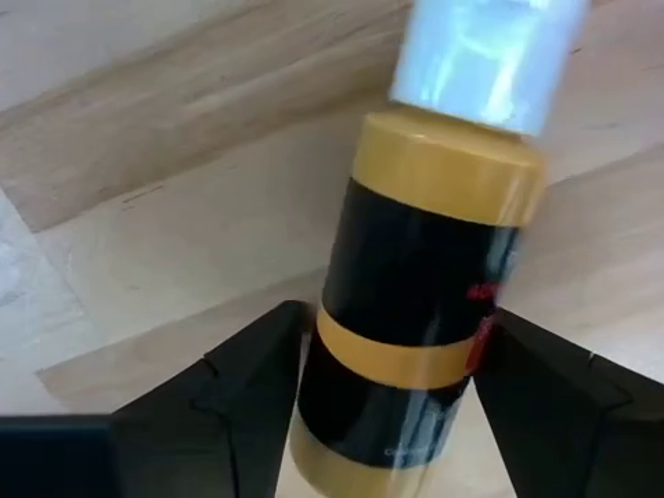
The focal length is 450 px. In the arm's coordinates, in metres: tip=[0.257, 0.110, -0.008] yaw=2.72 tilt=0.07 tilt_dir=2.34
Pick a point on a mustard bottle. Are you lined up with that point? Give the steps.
Mustard bottle: at (415, 289)
Where the gripper would land: (394, 322)
Offset right in the image ≈ -0.001 m
Offset up in the image ≈ 0.022 m
Image right, in the arm's axes = (cos(yaw), sin(yaw)) = (cos(2.72), sin(2.72)) = (-0.912, 0.409)
Image up, in the arm's axes = (-sin(yaw), cos(yaw)) = (-0.409, -0.912)
Move = offset right × image right + offset up × image up = -0.001 × (-0.912, 0.409) + 0.022 × (-0.409, -0.912) = (-0.008, -0.020) m
New position = tip + move = (0.257, 0.110) + (-0.008, -0.020) = (0.249, 0.090) m
Distance to move = √((-0.008)² + (-0.020)²) = 0.022 m
Lined up (within 0.02 m)? 0.022 ≥ 0.02, so no
